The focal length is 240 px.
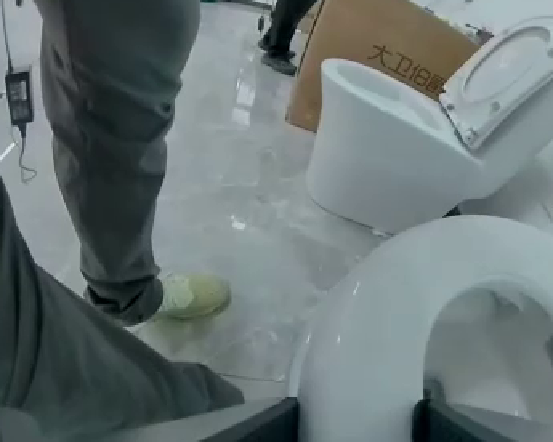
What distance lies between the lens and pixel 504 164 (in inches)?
18.23

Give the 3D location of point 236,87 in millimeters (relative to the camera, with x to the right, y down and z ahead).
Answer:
(-235, -695, 1310)

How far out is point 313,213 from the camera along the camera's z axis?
0.803 m

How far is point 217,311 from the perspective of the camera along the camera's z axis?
0.558 metres

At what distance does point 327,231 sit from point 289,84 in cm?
110.3

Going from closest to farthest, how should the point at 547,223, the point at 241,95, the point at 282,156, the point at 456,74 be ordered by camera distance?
the point at 547,223 < the point at 456,74 < the point at 282,156 < the point at 241,95

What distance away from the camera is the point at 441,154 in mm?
519

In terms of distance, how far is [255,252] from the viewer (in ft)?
2.242

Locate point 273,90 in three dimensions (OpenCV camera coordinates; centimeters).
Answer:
(-4.8, -71.0, 135.5)

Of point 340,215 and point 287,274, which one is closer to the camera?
point 287,274

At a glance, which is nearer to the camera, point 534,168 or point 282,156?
point 534,168

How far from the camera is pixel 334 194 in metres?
0.765

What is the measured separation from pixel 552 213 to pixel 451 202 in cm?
31.8

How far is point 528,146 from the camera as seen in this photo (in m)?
0.405

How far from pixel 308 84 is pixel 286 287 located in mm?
831

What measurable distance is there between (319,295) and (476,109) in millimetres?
649

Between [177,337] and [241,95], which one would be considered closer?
[177,337]

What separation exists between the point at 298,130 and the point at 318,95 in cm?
17.5

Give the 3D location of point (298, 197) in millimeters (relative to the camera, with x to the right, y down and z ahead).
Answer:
(73, -79, 842)

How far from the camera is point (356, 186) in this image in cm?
70.0

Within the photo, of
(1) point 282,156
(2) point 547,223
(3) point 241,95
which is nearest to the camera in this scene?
(2) point 547,223

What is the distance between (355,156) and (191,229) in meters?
0.481

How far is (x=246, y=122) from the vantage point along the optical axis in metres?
1.092
